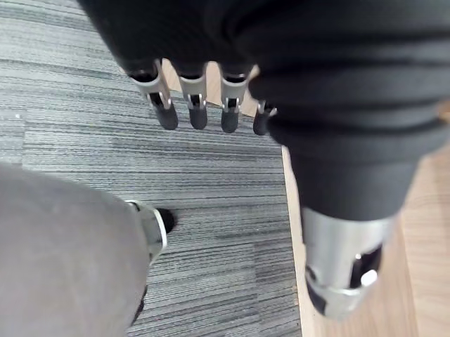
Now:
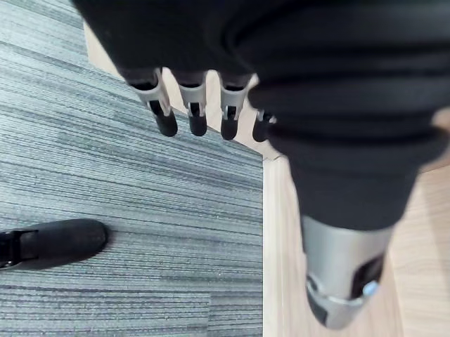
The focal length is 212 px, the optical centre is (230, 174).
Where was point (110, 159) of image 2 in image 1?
[157, 153]
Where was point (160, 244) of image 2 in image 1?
[210, 214]
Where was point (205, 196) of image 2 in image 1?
[236, 170]
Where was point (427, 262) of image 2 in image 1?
[425, 197]
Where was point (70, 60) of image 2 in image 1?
[98, 68]
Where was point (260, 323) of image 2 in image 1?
[292, 259]
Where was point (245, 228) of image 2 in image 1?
[272, 191]
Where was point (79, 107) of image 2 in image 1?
[119, 112]
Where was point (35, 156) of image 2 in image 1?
[102, 162]
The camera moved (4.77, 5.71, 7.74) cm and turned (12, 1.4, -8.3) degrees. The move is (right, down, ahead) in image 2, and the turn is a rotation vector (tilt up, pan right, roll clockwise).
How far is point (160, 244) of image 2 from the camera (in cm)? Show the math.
Match in image 1: (210, 214)
Lens distortion: small
With the camera's turn undone = (210, 214) rotated by (-12, -1.4, 8.3) degrees = (194, 259)
Shift in x = 194 - 160 = 34 px
Pixels from centre = 194 - 230 = -36 px
Depth = (focal length × move right - pixels from centre × move ahead) / shift = (212 × 4.77 - (-36) × 7.74) / 34 = (1011.24 - (-278.64)) / 34 = 1289.88 / 34 = 37.9 cm
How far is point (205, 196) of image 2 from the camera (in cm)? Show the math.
Match in image 1: (236, 170)
Lens distortion: small
With the camera's turn undone = (236, 170) rotated by (-12, -1.4, 8.3) degrees = (228, 215)
Shift in x = 228 - 205 = 23 px
Pixels from centre = 228 - 230 = -2 px
Depth = (focal length × move right - pixels from centre × move ahead) / shift = (212 × 4.77 - (-2) × 7.74) / 23 = (1011.24 - (-15.48)) / 23 = 1026.72 / 23 = 44.6 cm
